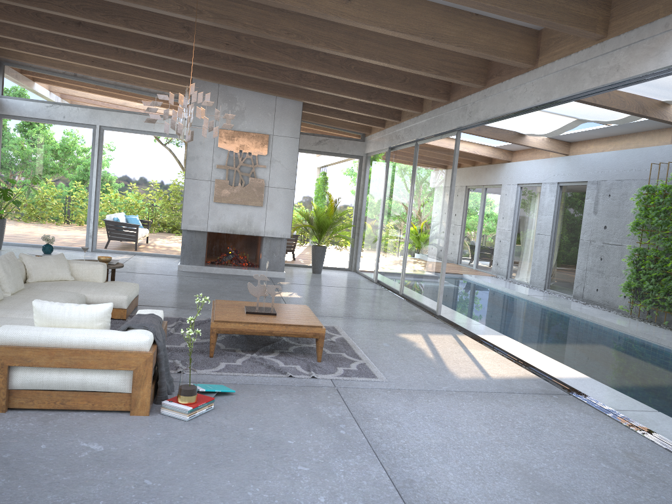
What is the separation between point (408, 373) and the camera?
537 cm

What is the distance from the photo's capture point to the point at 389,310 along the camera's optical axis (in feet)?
28.7

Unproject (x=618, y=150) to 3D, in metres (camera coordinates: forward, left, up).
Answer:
(11.23, -5.45, 1.96)

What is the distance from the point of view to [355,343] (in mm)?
6325

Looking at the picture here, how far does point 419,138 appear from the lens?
981cm

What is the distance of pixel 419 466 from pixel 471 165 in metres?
15.3

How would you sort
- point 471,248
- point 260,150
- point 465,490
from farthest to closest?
point 471,248 > point 260,150 > point 465,490

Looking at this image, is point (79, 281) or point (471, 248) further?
point (471, 248)

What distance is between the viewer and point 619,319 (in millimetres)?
9999

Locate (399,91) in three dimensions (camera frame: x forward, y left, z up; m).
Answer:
(8.37, -0.91, 2.31)

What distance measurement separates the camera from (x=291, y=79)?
9130 millimetres

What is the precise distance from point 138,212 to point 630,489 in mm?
11245

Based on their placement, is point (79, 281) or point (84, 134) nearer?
point (79, 281)

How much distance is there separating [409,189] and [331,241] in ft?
8.13

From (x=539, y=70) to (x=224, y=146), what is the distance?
247 inches

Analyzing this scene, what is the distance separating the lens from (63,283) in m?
6.54

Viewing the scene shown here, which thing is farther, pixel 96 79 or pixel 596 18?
pixel 96 79

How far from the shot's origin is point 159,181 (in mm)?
12656

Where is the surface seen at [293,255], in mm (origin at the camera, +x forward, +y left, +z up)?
(13378, 973, -83)

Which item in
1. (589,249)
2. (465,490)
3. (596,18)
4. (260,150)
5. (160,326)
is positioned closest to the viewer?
(465,490)

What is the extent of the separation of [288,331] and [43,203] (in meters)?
9.14

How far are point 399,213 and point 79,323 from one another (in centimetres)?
771

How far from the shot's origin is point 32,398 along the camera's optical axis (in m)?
3.66
